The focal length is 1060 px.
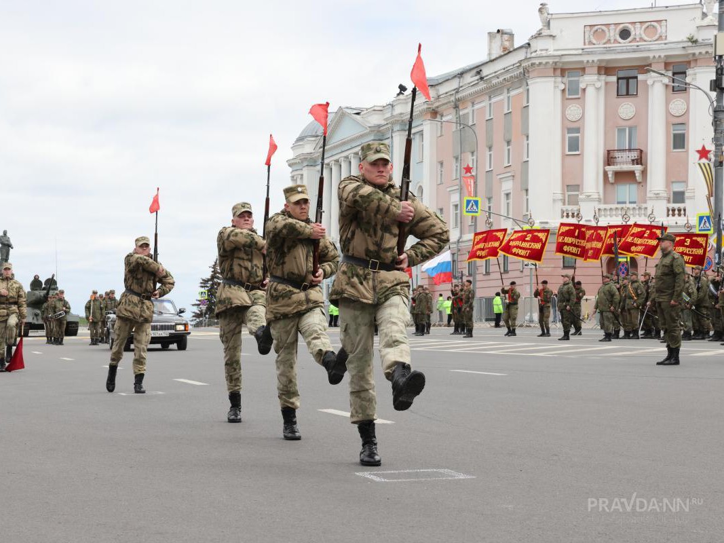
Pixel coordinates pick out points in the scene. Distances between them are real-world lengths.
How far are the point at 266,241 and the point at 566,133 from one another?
161ft

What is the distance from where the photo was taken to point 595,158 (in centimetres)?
5469

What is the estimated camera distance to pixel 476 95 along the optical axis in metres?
62.1

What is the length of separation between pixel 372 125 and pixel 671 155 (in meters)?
27.7

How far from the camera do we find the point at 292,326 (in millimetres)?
8234

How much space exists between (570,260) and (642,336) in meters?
23.1

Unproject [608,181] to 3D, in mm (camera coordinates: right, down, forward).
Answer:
(12710, -4627, 54781)

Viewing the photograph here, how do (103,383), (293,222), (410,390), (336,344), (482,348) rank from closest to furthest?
(410,390) < (293,222) < (103,383) < (482,348) < (336,344)

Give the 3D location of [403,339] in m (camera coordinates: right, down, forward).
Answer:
(0.26, 0.42, 6.64)

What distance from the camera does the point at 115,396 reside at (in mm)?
12570

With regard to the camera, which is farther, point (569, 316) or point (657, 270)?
point (569, 316)

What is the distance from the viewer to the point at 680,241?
100 ft

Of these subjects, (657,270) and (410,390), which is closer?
(410,390)

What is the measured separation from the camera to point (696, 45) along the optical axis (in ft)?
171

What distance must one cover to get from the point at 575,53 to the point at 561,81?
1.54m

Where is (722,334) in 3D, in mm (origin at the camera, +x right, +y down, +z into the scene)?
(8753, 1522, 25812)

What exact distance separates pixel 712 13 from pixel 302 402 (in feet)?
157

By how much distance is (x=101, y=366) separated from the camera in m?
20.1

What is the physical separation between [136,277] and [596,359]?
9.97m

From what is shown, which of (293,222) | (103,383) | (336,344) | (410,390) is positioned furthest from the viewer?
(336,344)

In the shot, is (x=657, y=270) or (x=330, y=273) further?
(x=657, y=270)

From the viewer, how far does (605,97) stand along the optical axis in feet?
180

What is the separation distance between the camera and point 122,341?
41.6 feet
